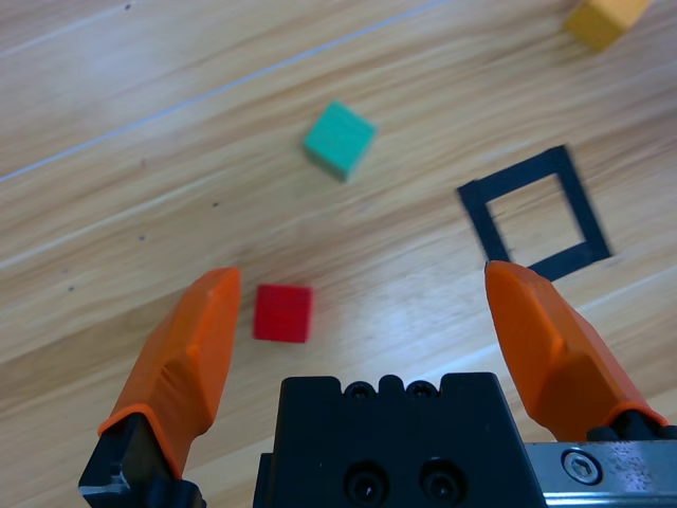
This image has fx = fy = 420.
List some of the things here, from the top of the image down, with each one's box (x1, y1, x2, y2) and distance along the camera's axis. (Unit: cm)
- green cube: [305, 102, 377, 181], 30.6 cm
- black square frame: [457, 146, 611, 282], 34.6 cm
- red cube: [253, 285, 313, 343], 30.8 cm

